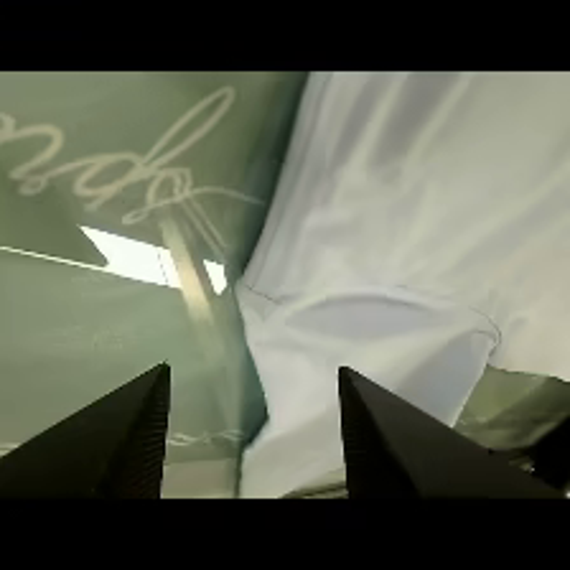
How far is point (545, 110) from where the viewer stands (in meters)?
0.26

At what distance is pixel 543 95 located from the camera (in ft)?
0.82
